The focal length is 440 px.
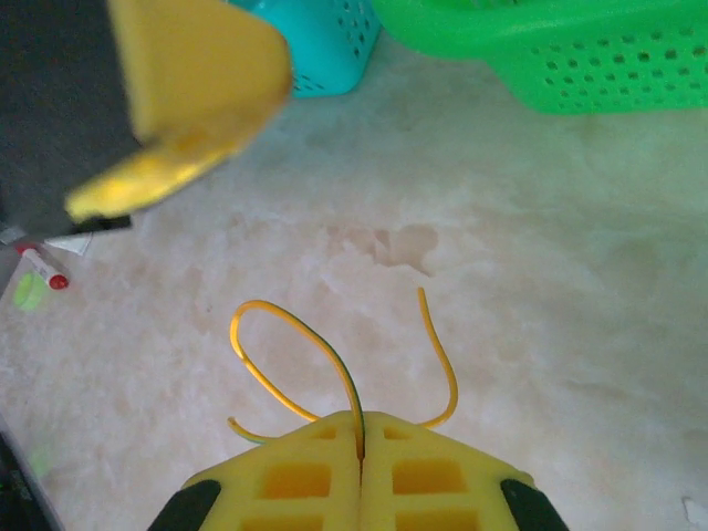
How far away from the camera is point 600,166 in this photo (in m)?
0.19

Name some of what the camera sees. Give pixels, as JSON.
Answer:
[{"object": "yellow strand", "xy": [330, 351]}]

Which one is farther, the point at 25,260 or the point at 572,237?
the point at 25,260

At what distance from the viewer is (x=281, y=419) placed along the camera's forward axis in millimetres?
246

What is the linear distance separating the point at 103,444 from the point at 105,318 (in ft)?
0.36

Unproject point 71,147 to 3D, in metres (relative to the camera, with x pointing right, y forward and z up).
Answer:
(-0.055, 0.083, 0.024)

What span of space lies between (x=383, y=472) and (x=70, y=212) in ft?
0.28

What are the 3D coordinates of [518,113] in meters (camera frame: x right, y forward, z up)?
(0.085, 0.224, 0.081)

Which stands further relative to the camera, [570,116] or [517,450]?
[570,116]

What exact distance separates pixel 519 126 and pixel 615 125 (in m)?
0.04

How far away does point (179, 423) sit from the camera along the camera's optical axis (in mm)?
290

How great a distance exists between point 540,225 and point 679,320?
0.07 m

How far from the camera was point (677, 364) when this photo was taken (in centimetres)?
15.8

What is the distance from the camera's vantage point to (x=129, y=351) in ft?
1.14

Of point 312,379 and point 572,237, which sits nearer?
point 572,237

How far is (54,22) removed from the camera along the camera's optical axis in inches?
3.09

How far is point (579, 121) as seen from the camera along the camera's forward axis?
20.5 centimetres

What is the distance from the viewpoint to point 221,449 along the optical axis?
26.3cm
